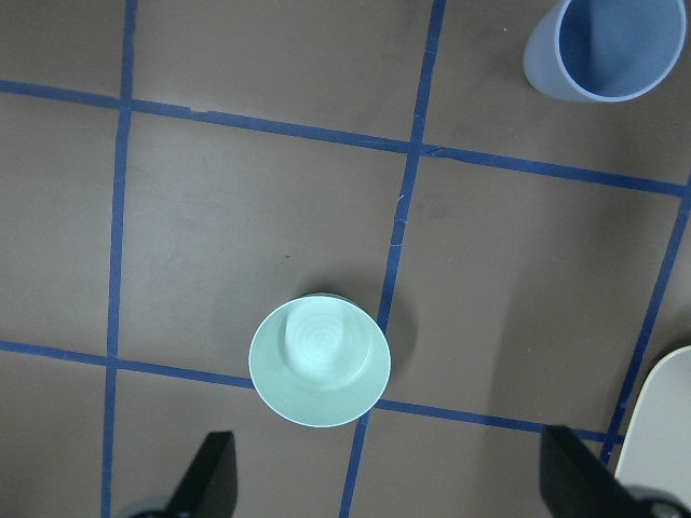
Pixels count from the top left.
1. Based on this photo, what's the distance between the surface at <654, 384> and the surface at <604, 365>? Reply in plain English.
48 millimeters
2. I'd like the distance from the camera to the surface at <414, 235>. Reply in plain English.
Roughly 437 millimeters.
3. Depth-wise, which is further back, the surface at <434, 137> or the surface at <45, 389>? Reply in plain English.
The surface at <45, 389> lies farther out.
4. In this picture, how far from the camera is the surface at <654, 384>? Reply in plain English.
Roughly 456 millimeters from the viewpoint.
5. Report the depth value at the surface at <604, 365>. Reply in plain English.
The depth is 461 millimeters.
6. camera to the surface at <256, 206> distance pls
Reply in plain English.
434 millimeters or so.
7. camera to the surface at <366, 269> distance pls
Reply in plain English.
I'd say 445 millimeters.
